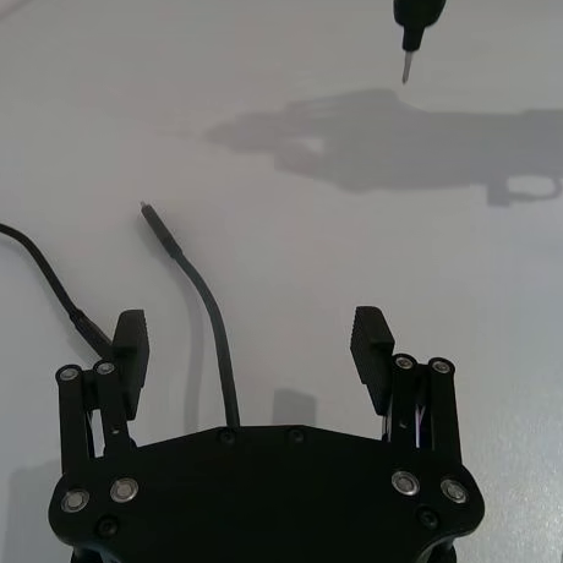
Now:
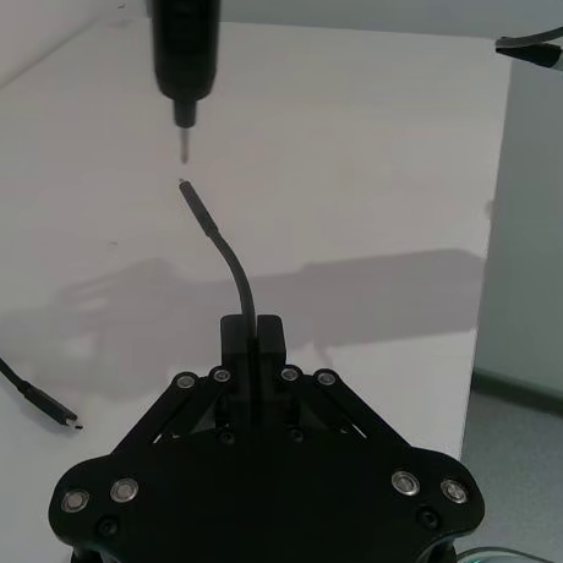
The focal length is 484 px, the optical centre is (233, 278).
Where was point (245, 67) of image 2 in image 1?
out of view
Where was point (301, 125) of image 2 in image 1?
[387, 26]
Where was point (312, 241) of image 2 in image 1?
[404, 139]
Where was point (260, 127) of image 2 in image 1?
[340, 28]
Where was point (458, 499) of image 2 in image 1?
on the gripper
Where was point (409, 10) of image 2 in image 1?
out of view
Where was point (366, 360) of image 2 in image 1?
[471, 259]
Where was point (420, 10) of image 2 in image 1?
out of view
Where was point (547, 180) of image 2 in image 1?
out of view
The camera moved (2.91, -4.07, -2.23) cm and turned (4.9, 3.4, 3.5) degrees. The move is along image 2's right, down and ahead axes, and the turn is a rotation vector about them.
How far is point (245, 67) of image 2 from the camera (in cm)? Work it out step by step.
Match in image 1: out of view, so can't triangulate
Estimated depth ≈ 55.3 cm
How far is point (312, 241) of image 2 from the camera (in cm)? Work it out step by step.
Match in image 1: (404, 139)
Lens distortion: small
Without the rotation = (404, 139) rotated by (-4.9, -3.4, -3.5) degrees = (362, 176)
Parallax in y = 176 - 241 = -65 px
Pixels from centre = 176 - 278 = -102 px
Depth = (focal length × move down - pixels from centre × move ahead) / parallax = (484 × (-4.07) - (-102) × (-2.23)) / (-65) = (-1969.88 - 227.46) / (-65) = -2197.34 / (-65) = 33.8 cm
